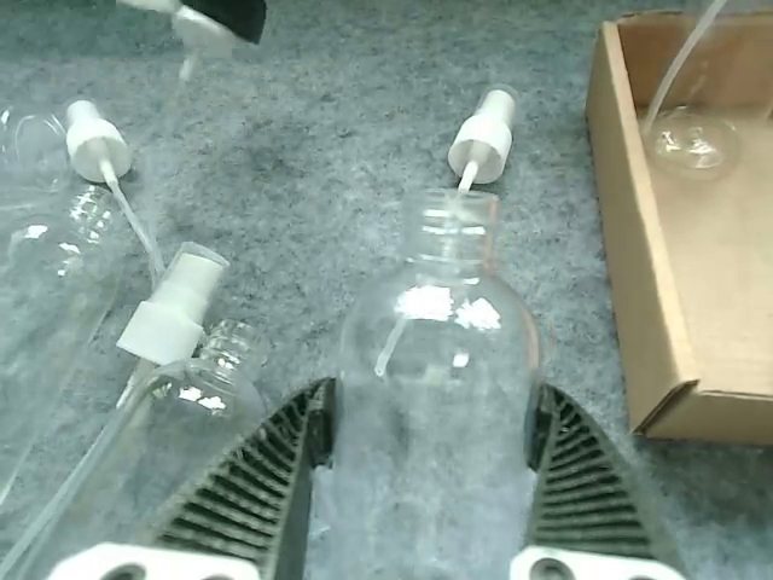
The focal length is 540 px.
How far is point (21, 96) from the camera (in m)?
0.28
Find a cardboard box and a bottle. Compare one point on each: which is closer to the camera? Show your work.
Cardboard box: pixel (689, 241), depth: about 20.4 cm
Bottle: pixel (439, 355), depth: about 10.8 cm
Compare the depths: 10.8 < 20.4
Closer to the camera: bottle
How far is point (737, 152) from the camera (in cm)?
22.4
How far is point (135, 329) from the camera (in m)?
0.18
